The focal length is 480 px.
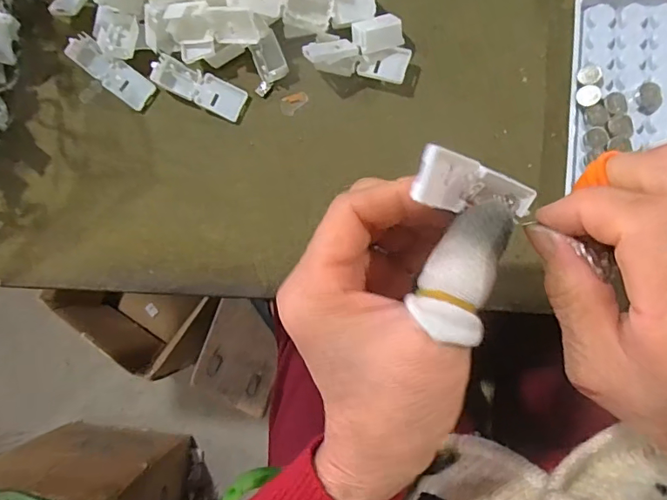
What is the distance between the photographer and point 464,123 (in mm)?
273

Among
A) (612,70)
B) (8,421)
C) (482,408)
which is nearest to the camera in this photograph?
(612,70)

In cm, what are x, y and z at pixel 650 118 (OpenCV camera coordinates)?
(16.5, -6.8, 25.2)

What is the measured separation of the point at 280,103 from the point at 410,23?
0.09m

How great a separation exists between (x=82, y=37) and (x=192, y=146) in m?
0.10

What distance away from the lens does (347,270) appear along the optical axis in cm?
17.4

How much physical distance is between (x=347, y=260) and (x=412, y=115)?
0.449 feet

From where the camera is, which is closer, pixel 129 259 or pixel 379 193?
pixel 379 193

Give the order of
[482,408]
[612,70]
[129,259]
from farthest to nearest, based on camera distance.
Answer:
[482,408] → [129,259] → [612,70]

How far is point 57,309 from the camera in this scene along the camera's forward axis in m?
0.87

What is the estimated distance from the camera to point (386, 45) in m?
0.27

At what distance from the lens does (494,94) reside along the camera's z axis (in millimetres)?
271

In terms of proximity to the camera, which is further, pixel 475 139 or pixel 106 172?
pixel 106 172

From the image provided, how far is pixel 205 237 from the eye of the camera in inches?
11.27

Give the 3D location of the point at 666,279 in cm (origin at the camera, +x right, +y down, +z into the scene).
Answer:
(9.4, 0.8, 13.7)

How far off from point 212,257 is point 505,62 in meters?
0.20

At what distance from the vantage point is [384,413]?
0.17 m

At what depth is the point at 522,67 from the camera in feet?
0.88

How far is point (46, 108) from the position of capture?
1.024 ft

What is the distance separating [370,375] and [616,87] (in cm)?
20.7

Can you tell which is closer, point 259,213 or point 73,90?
point 259,213

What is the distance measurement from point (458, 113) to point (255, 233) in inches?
5.31

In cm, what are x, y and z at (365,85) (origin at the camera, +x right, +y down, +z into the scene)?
(1.8, -9.5, 28.0)
